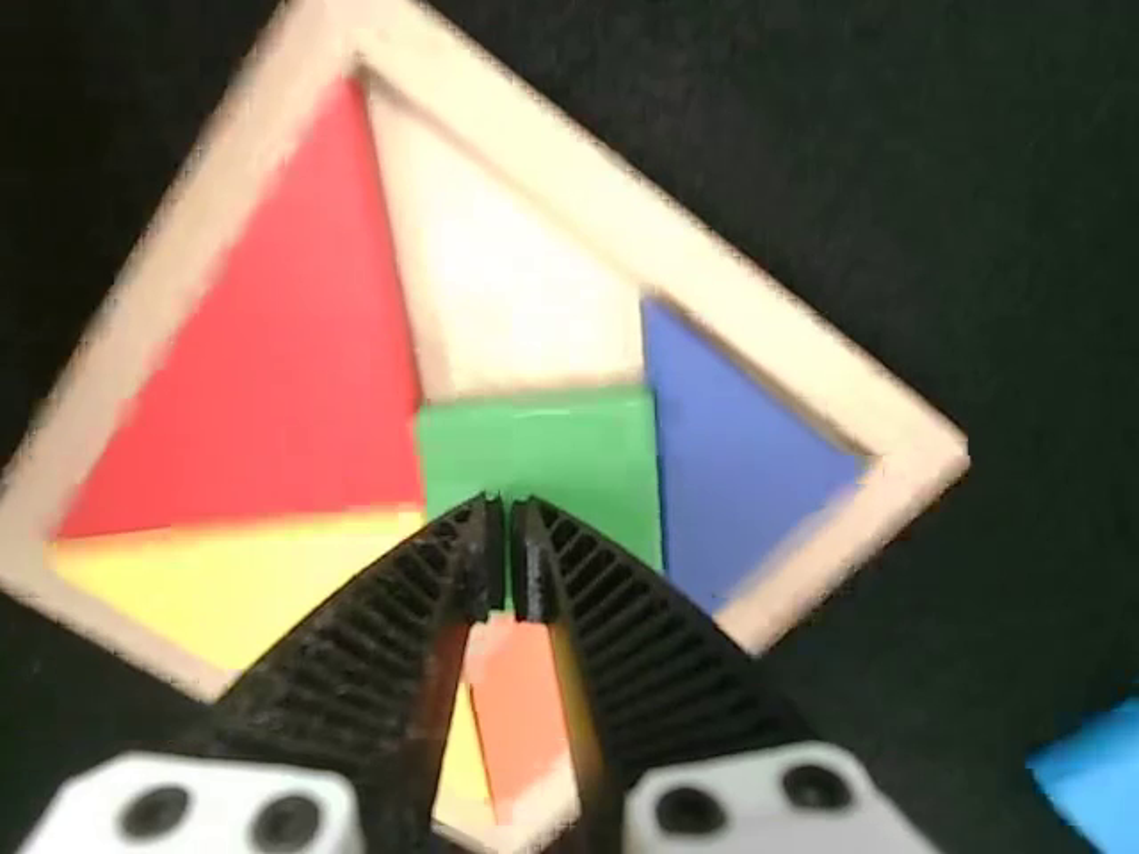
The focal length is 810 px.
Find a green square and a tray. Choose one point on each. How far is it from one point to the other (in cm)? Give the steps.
Green square: pixel (543, 447), depth ~ 12.7 cm
Tray: pixel (712, 303), depth ~ 12.5 cm
Offset in the image plane ~ 3.5 cm
Depth offset = 12.7 - 12.5 = 0.2 cm
Total distance = sqrt(offset in the image plane**2 + depth offset**2) = sqrt(3.5**2 + 0.2**2) = 3.5 cm
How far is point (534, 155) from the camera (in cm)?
11.8
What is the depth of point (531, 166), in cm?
11.8
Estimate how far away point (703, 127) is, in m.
0.119
